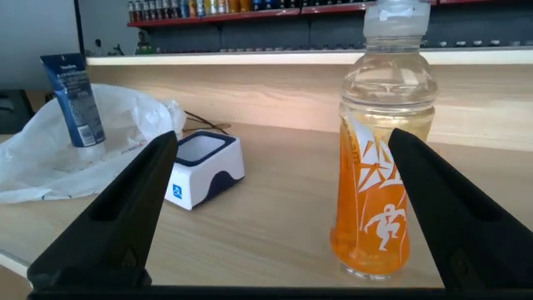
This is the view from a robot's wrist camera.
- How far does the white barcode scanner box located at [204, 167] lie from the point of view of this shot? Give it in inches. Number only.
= 14.1
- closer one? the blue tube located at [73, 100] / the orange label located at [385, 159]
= orange label
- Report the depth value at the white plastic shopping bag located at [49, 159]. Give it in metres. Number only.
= 0.515
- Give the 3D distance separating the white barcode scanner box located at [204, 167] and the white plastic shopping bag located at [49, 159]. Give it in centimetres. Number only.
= 36.4
